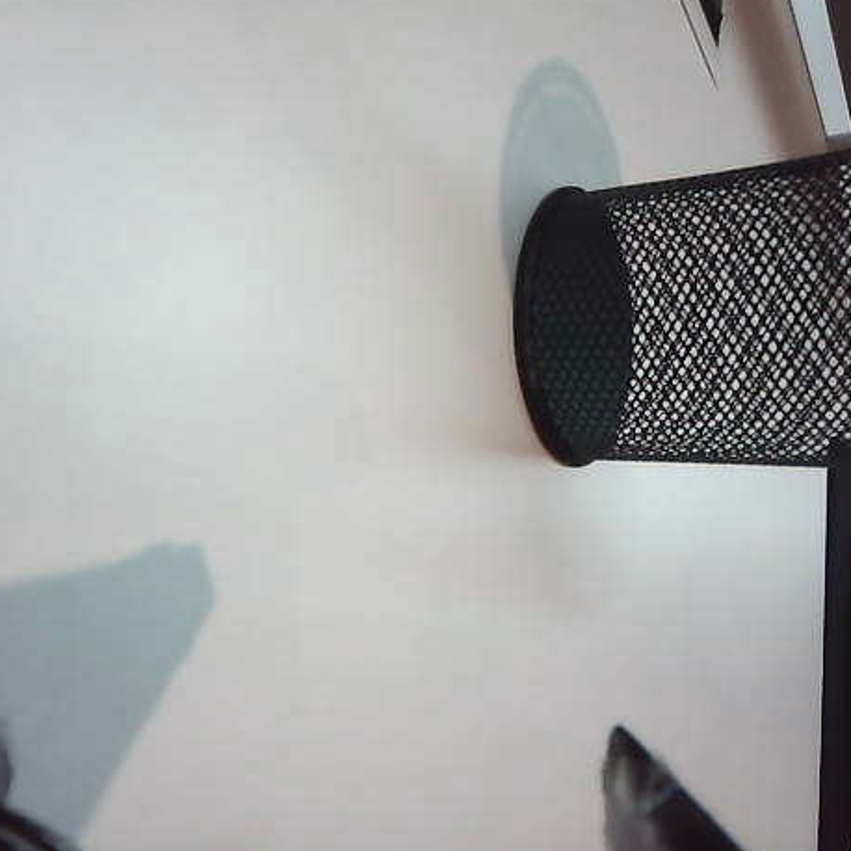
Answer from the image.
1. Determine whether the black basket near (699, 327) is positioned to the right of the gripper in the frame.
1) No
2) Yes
2
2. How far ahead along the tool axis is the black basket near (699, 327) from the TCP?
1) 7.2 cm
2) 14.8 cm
2
